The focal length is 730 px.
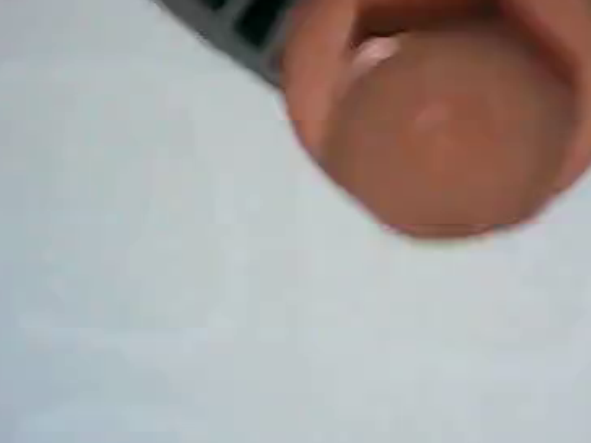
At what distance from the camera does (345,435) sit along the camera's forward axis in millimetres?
263

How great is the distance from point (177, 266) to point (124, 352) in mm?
39

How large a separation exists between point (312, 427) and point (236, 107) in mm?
130

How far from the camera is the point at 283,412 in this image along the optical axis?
0.852 feet

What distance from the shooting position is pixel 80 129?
10.97 inches

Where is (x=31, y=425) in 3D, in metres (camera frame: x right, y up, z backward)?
(-0.085, -0.066, -0.229)

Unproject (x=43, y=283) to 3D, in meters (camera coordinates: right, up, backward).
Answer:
(-0.088, -0.022, -0.252)

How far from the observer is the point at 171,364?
0.835ft

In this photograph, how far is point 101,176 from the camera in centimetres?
27.6

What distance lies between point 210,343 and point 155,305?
0.080ft

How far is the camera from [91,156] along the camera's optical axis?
0.28 metres

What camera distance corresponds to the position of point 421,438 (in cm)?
27.2

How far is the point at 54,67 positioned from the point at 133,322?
102 millimetres

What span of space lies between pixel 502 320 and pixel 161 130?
0.515 ft

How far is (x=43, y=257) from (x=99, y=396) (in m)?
0.05

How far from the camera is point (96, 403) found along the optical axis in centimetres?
24.0

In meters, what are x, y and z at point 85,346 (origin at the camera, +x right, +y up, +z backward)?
(-0.072, -0.043, -0.247)

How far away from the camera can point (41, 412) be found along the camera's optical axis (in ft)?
0.76
